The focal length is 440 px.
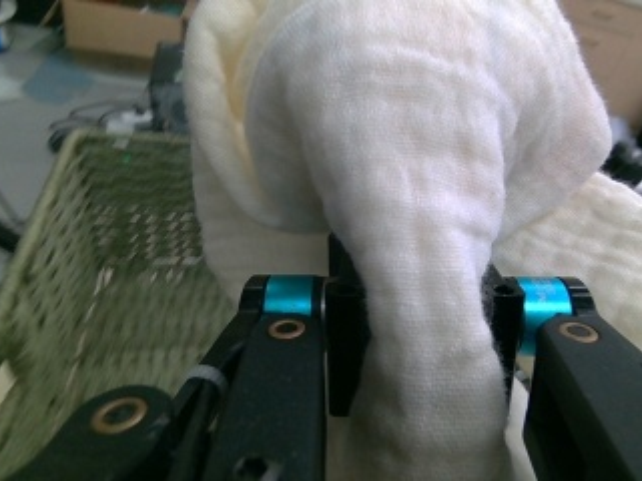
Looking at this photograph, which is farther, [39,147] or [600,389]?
[39,147]

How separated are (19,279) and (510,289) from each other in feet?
0.64

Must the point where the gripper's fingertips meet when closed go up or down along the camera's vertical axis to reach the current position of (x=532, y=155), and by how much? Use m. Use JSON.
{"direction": "up", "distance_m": 0.028}

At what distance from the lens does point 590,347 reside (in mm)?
66

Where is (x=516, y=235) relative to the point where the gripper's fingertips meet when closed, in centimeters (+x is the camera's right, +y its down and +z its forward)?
(3.9, -0.9, 1.6)

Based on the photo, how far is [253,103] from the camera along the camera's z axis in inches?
3.63

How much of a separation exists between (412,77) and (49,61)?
8.735ft

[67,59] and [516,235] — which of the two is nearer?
[516,235]

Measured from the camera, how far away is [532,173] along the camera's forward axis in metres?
0.11

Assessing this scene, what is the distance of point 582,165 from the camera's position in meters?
0.11

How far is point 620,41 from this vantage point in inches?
99.41

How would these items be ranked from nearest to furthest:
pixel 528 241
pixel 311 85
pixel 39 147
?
pixel 311 85
pixel 528 241
pixel 39 147

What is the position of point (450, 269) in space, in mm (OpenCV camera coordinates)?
(21, 5, 68)

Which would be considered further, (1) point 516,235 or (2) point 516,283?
(1) point 516,235

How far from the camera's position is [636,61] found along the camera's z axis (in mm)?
2616

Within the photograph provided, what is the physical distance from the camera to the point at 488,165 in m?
0.08

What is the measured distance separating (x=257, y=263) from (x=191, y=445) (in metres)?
0.08

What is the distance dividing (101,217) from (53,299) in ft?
0.33

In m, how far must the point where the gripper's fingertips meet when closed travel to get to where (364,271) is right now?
0.04

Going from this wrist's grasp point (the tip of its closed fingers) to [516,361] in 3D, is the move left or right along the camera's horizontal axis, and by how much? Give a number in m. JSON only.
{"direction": "right", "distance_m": 0.018}

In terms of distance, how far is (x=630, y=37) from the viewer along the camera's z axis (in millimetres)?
2519

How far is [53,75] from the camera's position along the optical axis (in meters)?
2.12

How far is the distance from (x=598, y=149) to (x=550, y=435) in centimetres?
8.1

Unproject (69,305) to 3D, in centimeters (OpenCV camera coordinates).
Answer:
(-14.6, 3.8, 26.8)

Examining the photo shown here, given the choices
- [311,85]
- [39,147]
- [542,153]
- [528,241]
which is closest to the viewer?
[311,85]

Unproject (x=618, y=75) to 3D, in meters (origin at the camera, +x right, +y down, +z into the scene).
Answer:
(1.952, -1.088, 2.661)

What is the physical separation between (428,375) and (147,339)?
28.2cm
